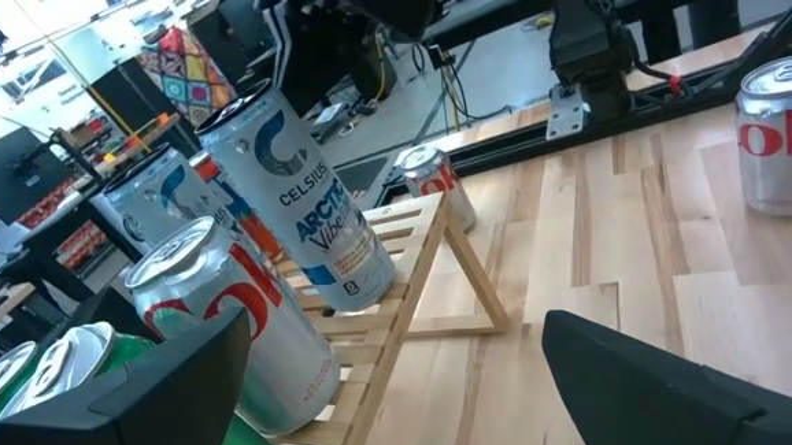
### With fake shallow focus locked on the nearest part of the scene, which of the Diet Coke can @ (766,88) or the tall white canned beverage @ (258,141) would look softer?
the Diet Coke can

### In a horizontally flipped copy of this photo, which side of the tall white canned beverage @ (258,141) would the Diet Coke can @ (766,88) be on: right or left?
left

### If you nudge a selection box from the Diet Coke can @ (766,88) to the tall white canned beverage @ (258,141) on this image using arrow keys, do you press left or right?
left

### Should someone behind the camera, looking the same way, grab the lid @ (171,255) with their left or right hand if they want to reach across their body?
right

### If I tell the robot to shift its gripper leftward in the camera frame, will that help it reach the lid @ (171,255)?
yes

